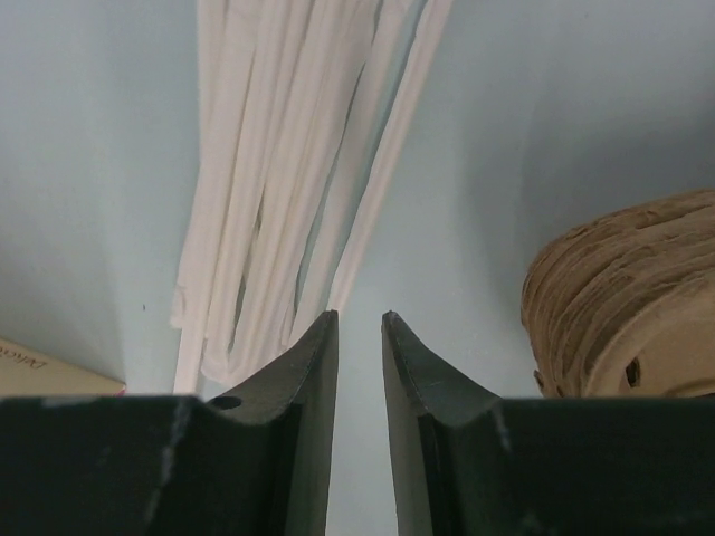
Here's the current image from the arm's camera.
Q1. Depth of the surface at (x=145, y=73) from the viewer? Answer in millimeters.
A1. 200 mm

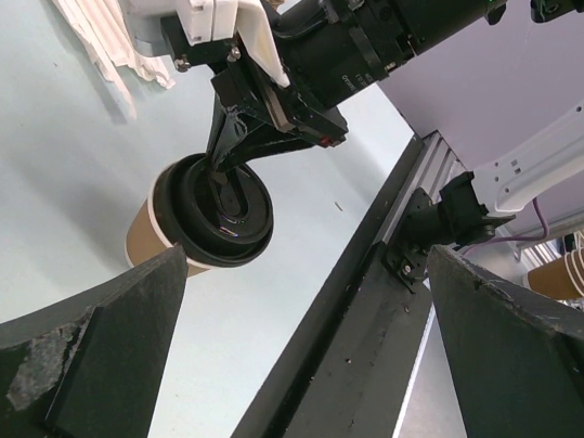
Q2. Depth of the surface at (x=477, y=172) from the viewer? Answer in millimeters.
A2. 529 mm

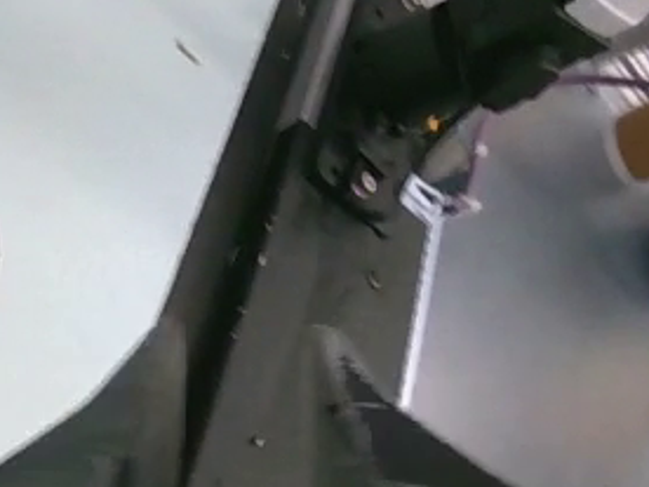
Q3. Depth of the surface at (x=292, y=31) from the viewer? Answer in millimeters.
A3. 549 mm

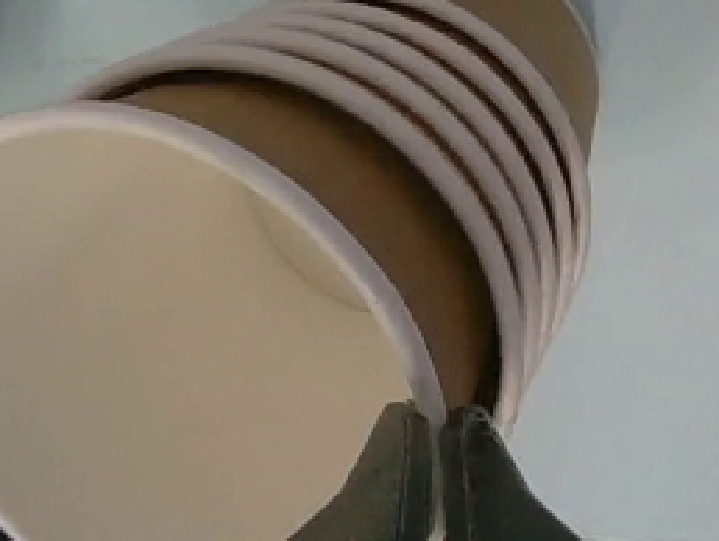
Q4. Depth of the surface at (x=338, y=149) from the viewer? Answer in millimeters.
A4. 146 mm

